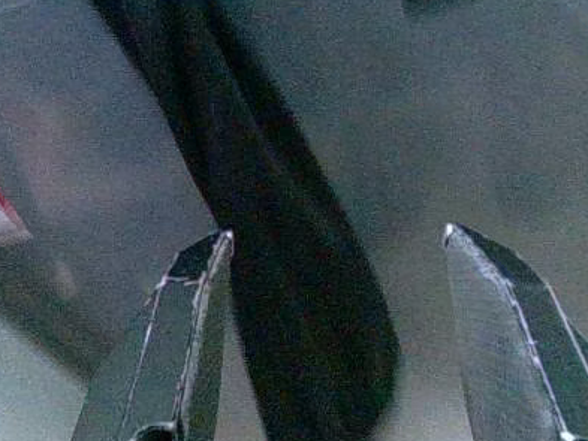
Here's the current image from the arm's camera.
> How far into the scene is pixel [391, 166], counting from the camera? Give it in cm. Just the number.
35.2
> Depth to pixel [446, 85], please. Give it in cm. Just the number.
31.1
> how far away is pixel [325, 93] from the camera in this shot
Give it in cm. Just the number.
30.3
